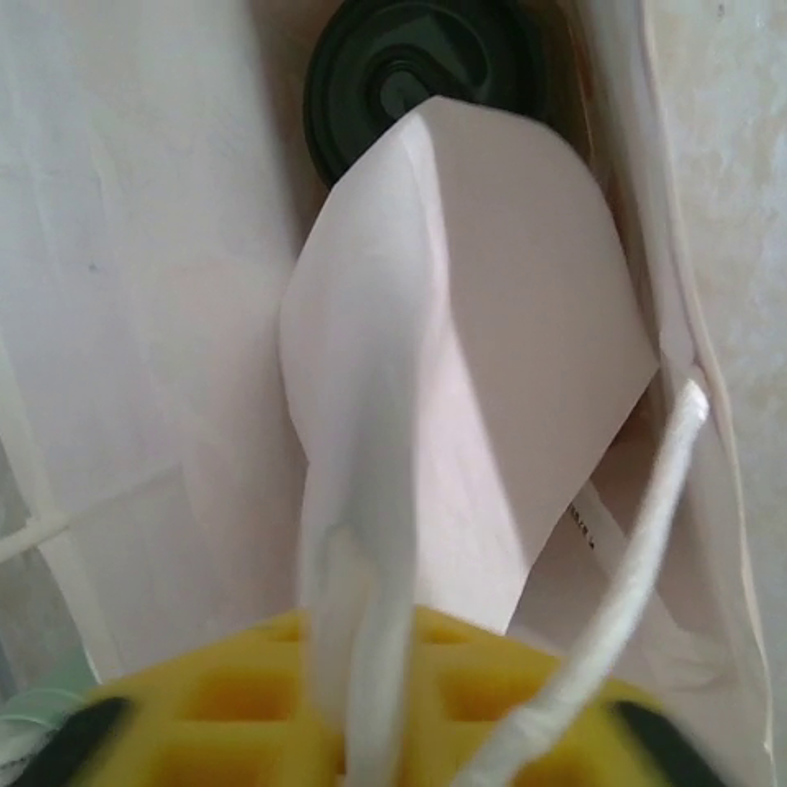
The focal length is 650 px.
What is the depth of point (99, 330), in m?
0.162
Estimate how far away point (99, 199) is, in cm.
17.5
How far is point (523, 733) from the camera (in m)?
0.060
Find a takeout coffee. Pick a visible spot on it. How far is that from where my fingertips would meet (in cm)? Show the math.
Where the fingertips would meet: pixel (371, 634), depth ≈ 9.4 cm
Takeout coffee: pixel (418, 72), depth ≈ 21.2 cm
Forward = object depth − fingertip depth = 21.2 − 9.4 = 11.8 cm
Right of the fingertips ≈ 1.7 cm
Down from the fingertips ≈ -14.2 cm
Straight-line distance = √(forward² + right² + down²) = √(11.8² + 1.7² + (-14.2)²) = 18.5 cm
